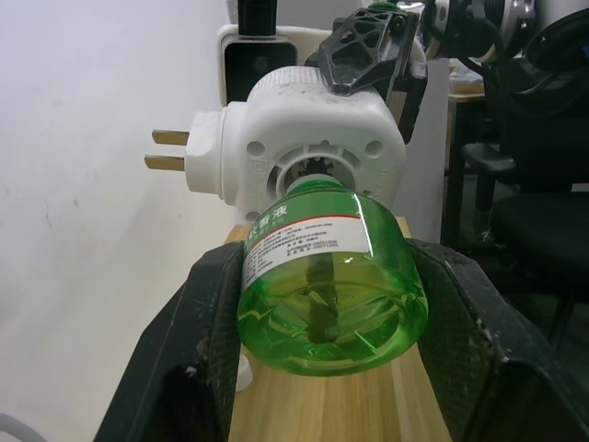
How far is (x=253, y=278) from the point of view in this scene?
0.244 ft

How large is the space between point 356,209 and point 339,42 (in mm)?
74

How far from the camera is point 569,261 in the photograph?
0.789m

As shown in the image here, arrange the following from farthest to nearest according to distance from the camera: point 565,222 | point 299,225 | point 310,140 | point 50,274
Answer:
point 565,222
point 50,274
point 310,140
point 299,225

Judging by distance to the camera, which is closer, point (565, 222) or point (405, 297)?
point (405, 297)

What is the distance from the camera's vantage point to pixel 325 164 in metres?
0.112

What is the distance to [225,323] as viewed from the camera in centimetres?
6.9

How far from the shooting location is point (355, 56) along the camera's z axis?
0.393ft

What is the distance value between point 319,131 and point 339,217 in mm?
38

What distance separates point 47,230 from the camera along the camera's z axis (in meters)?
0.245

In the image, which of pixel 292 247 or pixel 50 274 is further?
pixel 50 274

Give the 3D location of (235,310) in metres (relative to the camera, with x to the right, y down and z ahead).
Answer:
(-0.013, 0.019, 0.077)

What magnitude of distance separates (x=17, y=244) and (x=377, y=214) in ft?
0.783

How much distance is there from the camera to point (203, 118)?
12.4 cm

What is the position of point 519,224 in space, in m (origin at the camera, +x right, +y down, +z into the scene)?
(0.547, 0.007, 0.874)

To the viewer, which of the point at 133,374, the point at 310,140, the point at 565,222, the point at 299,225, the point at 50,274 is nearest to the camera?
the point at 133,374

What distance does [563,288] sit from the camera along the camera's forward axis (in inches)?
35.53

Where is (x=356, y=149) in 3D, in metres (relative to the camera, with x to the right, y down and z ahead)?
(0.019, -0.021, 0.109)

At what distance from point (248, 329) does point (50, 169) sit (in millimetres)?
240

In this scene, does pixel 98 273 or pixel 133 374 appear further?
pixel 98 273

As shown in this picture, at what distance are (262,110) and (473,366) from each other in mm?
81

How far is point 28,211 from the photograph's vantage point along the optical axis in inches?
9.09

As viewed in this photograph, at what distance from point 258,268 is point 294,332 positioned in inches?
0.69
